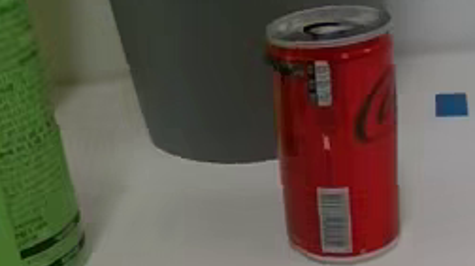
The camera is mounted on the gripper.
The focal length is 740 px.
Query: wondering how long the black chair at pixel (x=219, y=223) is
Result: This image doesn't seem to have a black chair in it.
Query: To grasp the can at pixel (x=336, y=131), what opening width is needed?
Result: 2.0 in.
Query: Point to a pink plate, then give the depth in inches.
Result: I can't answer that: there isn't a pink plate in the photo.
